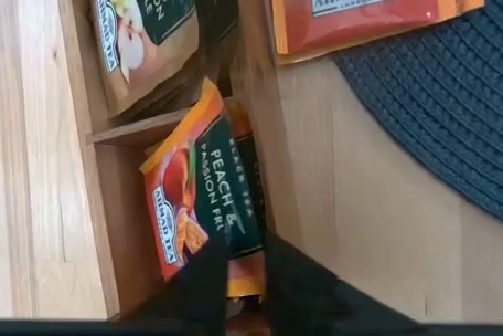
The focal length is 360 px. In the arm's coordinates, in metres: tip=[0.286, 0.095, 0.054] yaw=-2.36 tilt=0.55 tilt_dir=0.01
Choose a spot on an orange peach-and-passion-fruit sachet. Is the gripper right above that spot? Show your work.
Orange peach-and-passion-fruit sachet: at (206, 210)
Where the gripper would land: (242, 258)
Error right in the image ≈ -0.011 m
Error up in the image ≈ 0.015 m
Image right, in the arm's axes = (cos(yaw), sin(yaw)) = (cos(-2.36), sin(-2.36)) = (-0.710, -0.704)
Image up, in the arm's axes = (-sin(yaw), cos(yaw)) = (0.704, -0.710)
Move = error right * image right + error up * image up = -0.011 * (-0.710, -0.704) + 0.015 * (0.704, -0.710) = (0.018, -0.003) m
New position = tip + move = (0.286, 0.095) + (0.018, -0.003) = (0.304, 0.092) m
Distance to move = sqrt(0.018^2 + (-0.003)^2) = 0.018 m
Lined up (within 0.02 m)? 0.018 < 0.02, so yes
